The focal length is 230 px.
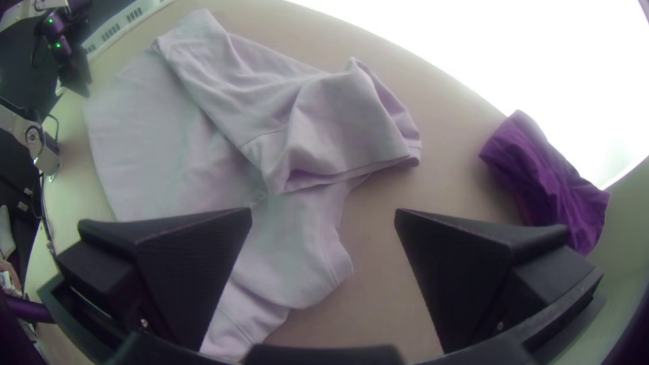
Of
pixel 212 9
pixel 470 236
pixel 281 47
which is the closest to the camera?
pixel 470 236

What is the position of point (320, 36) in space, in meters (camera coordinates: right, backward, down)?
(-0.009, -0.410, -0.229)

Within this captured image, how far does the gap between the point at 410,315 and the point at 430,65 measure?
42.4 centimetres

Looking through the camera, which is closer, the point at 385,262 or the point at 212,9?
the point at 385,262

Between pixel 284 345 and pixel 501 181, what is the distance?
34.6 centimetres

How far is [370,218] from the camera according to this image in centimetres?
25.3

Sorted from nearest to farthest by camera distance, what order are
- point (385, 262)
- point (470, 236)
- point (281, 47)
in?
1. point (470, 236)
2. point (385, 262)
3. point (281, 47)

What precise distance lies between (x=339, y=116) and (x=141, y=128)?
0.305 metres

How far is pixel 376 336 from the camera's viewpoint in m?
0.188

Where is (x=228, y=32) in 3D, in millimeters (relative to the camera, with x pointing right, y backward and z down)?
(-202, -408, -256)

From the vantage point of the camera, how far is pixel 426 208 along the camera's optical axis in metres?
0.263

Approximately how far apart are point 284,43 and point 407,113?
0.256m

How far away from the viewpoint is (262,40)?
39.5cm

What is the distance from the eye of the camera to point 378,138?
0.817 ft

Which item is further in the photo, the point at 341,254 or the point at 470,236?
the point at 341,254

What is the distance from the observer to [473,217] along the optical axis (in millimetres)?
259

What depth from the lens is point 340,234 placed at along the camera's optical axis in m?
0.243

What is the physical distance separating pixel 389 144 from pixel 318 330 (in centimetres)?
21.5

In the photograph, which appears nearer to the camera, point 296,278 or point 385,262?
point 296,278

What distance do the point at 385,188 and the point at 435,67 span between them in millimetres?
287

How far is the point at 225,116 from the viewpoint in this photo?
27.5 cm

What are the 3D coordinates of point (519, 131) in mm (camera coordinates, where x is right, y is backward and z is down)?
(306, -270, -37)

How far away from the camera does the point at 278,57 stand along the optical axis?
0.369 metres
